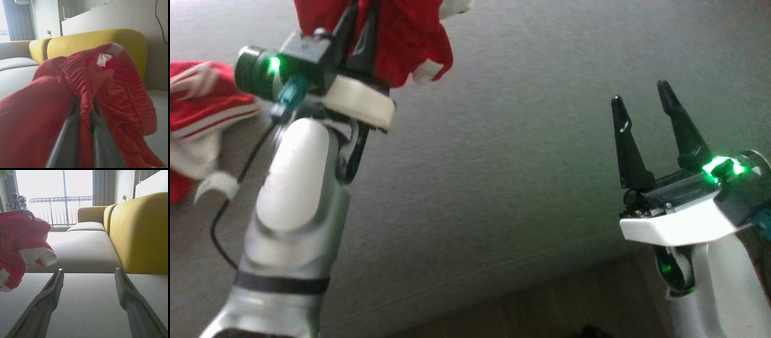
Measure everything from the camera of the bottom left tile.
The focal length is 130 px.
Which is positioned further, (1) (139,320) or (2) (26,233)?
(2) (26,233)

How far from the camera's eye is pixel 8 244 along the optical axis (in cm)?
24.3

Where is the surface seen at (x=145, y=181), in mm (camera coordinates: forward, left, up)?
(1303, -632, 740)

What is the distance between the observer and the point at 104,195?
3.618 metres

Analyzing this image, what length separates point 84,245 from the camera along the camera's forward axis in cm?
94.5

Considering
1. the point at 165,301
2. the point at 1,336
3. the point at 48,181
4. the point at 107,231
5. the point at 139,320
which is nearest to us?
the point at 139,320

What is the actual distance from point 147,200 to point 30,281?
57.2 centimetres

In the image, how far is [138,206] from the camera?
0.573 meters

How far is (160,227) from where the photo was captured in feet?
1.741

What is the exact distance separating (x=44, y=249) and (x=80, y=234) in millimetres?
1179

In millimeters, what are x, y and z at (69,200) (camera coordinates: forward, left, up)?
(3935, 422, 1626)

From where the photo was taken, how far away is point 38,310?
0.232 ft

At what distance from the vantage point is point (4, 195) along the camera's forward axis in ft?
11.492

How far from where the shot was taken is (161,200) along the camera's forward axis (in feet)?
1.712

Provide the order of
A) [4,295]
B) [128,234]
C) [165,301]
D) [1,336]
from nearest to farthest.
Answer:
[1,336]
[165,301]
[4,295]
[128,234]

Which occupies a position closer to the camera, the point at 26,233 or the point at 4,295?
the point at 26,233

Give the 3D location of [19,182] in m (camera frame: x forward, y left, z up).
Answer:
(3.818, 1.900, 2.081)

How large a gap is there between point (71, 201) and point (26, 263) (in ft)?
13.258

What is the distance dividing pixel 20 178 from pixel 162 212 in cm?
448.6

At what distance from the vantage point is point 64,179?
148.94 inches

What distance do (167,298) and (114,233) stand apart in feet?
2.757

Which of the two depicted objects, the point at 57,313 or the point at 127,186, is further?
the point at 127,186

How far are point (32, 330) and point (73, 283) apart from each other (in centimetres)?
36.5
